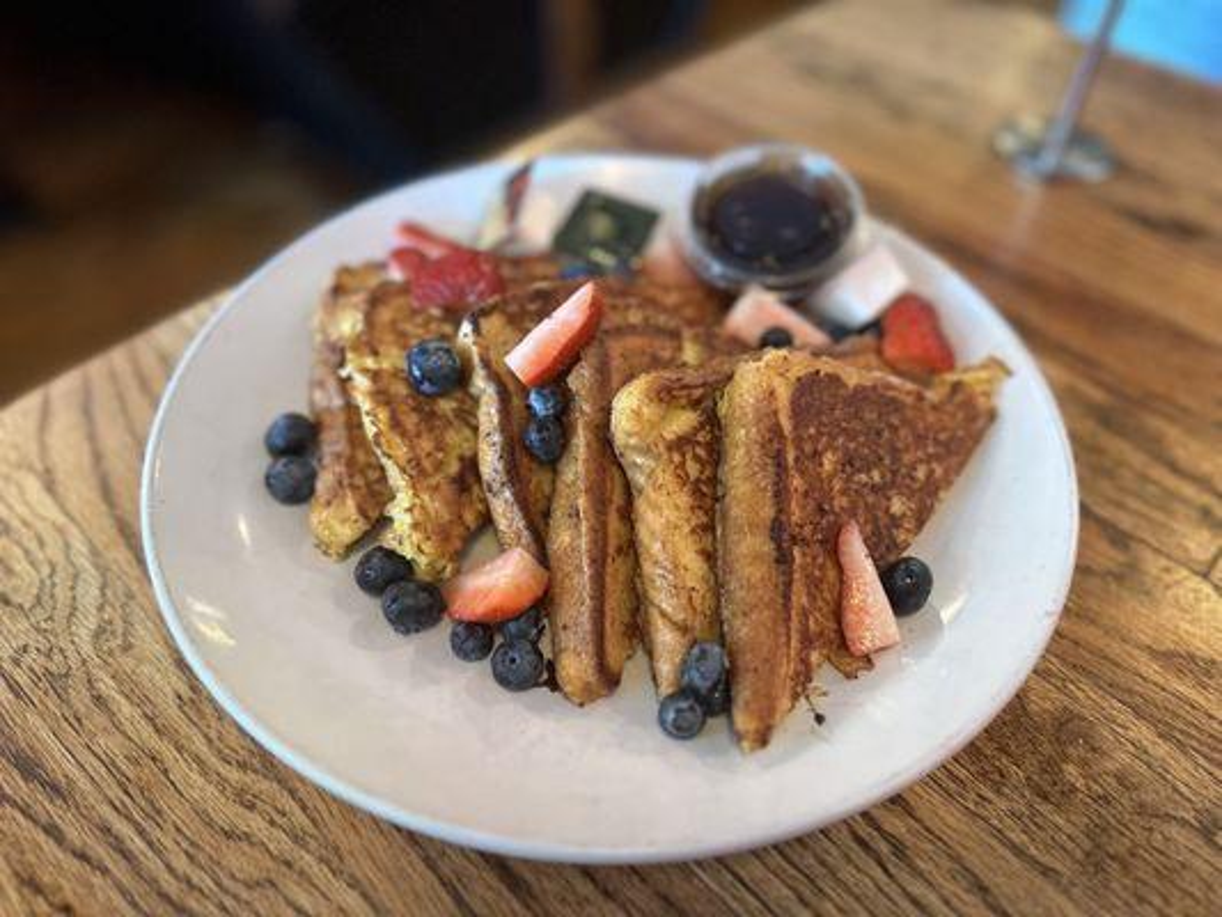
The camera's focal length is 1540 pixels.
<question>What's the physical length of the sliced strawberry at (863,597)? Report lengths in cm. Say it as you would aloud.</question>
<answer>Four centimetres.</answer>
<question>Is the white ceramic plate nearer to the camera than the small glass cup of syrup, or the other way round?</question>
<answer>The white ceramic plate.</answer>
<question>I'm wondering whether the white ceramic plate is less wide than 10 centimetres. Answer yes or no.</question>
<answer>No.</answer>
<question>Is the small glass cup of syrup's width bigger than 3 centimetres? Answer yes or no.</question>
<answer>Yes.</answer>
